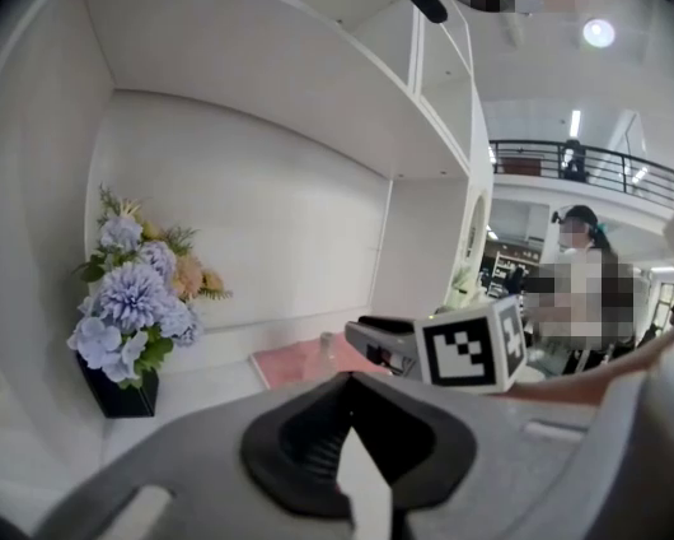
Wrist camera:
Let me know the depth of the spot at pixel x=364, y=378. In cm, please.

9.3 cm

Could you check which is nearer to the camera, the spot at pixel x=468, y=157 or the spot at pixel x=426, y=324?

the spot at pixel x=426, y=324

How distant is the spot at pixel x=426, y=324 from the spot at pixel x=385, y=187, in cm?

56.0 cm

